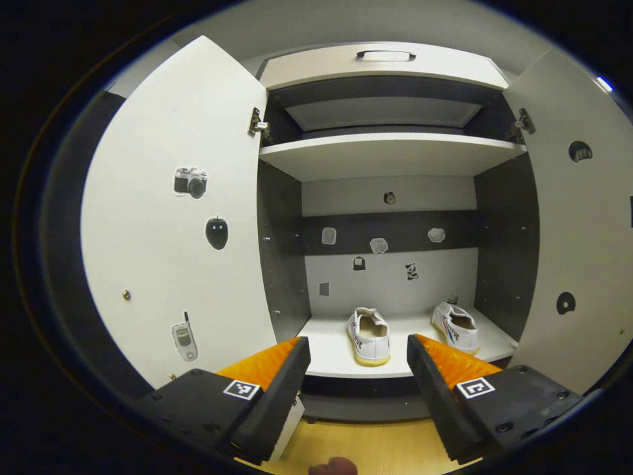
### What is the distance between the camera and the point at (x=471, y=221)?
17.8 inches

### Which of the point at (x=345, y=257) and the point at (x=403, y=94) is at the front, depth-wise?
the point at (x=403, y=94)

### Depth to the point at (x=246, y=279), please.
11.3 inches

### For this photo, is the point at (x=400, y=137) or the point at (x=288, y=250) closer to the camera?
the point at (x=400, y=137)

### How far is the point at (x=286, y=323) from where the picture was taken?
16.4 inches

